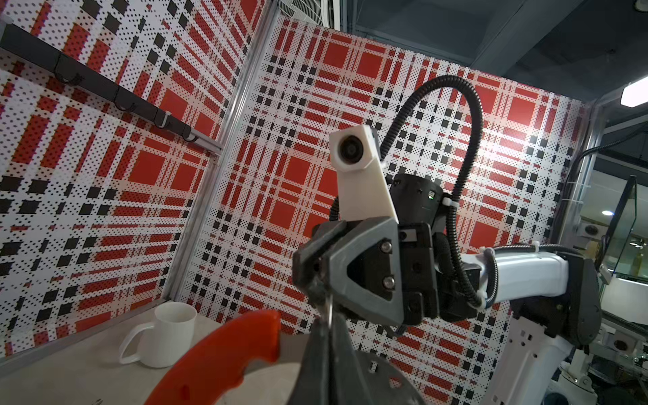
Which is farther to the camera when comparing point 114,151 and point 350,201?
point 114,151

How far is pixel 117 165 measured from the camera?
0.467 metres

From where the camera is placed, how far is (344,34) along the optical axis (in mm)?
742

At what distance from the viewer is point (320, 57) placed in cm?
74.5

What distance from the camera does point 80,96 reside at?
14.63 inches

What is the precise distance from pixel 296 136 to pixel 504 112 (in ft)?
2.088

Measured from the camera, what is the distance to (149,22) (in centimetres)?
42.9

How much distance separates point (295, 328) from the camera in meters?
0.696

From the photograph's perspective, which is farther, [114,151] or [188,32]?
[188,32]

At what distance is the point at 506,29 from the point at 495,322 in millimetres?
2508

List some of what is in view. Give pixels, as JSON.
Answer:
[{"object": "red curved bar", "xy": [217, 358]}, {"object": "grey plate", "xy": [291, 347]}]

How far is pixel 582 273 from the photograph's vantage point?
0.316m

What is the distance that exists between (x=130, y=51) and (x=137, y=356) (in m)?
0.536

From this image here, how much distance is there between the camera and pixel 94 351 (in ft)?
1.439

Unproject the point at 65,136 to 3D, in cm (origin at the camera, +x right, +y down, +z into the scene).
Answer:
(-43.3, -9.7, 37.4)

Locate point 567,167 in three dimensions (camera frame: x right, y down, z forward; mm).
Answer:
(690, -88, 660)

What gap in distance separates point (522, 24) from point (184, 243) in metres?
2.872

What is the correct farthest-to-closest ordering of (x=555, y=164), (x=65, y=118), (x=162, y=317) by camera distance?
(x=555, y=164) → (x=162, y=317) → (x=65, y=118)
